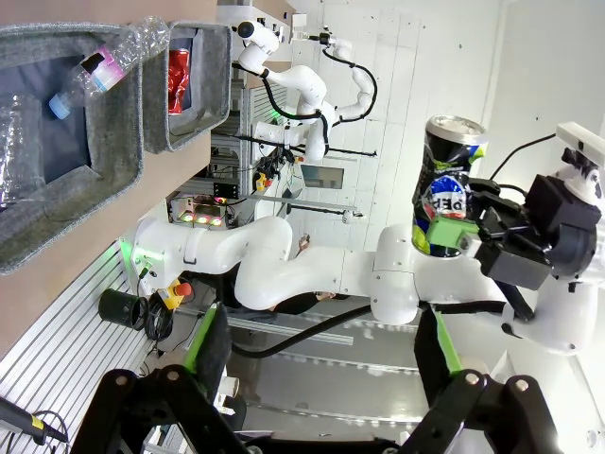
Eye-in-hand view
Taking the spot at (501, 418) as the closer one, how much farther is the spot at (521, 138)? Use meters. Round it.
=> 2.2 m
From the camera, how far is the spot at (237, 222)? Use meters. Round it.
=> 2.5 m
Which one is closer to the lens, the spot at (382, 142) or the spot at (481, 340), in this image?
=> The spot at (481, 340)
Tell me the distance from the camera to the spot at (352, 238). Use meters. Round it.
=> 3.8 m
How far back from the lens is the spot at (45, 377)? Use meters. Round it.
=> 0.5 m
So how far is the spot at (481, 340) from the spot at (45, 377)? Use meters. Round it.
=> 3.0 m
